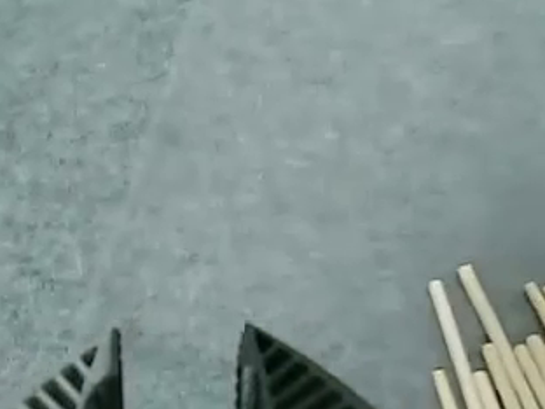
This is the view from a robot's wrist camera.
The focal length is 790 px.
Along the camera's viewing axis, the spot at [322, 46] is 393 millimeters out.
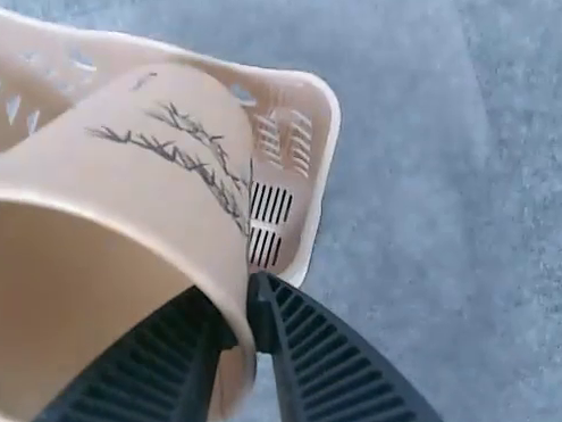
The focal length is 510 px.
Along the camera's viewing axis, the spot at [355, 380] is 93 millimeters out.
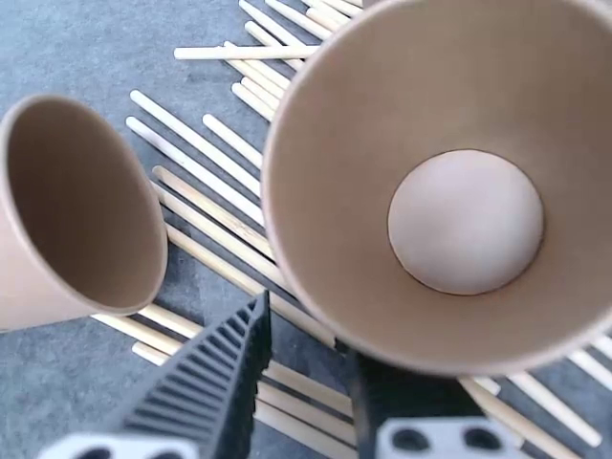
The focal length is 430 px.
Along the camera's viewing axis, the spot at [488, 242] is 158 millimeters out.
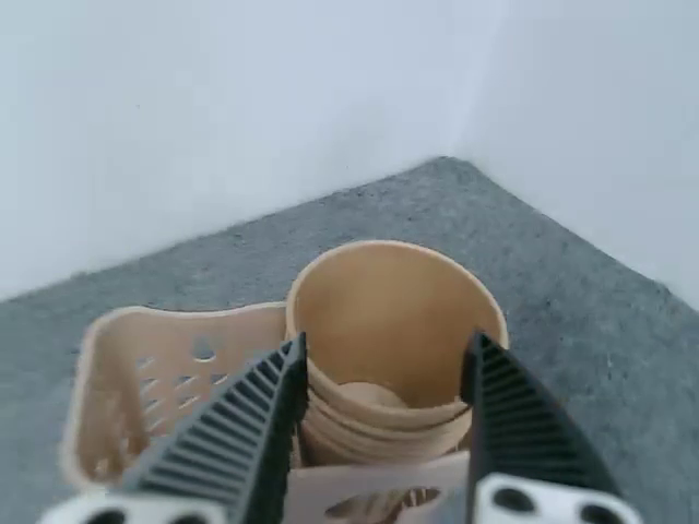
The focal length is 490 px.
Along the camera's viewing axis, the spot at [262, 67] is 412 millimeters out.
